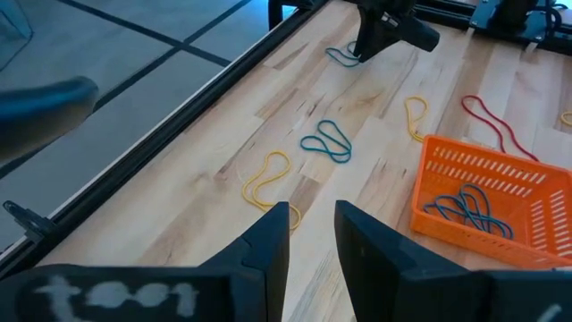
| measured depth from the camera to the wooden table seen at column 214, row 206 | 35.9 cm |
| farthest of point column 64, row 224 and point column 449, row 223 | point column 64, row 224 |
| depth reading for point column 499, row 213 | 34.1 cm |
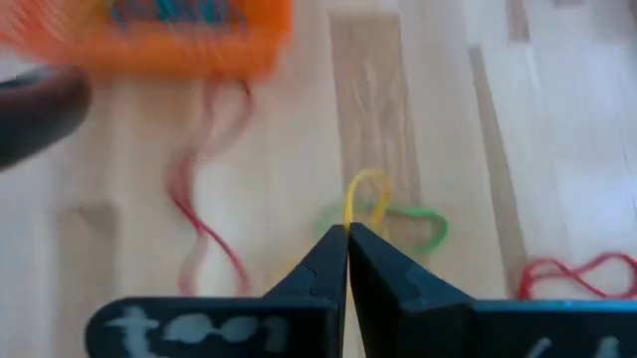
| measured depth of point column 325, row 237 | 9.3 cm |
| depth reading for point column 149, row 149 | 19.2 cm |
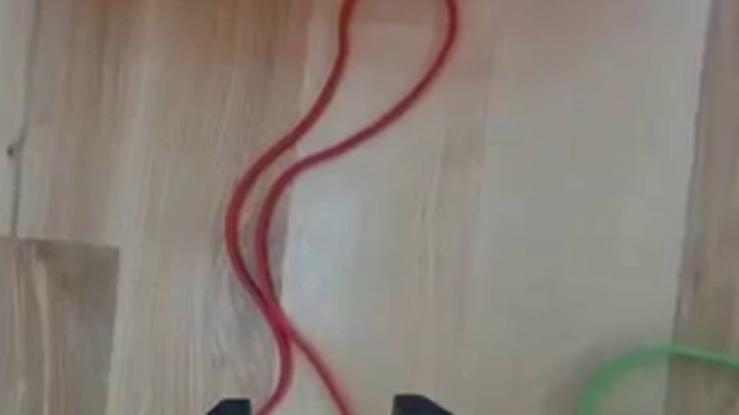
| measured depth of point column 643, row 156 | 18.7 cm |
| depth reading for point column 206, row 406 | 19.4 cm |
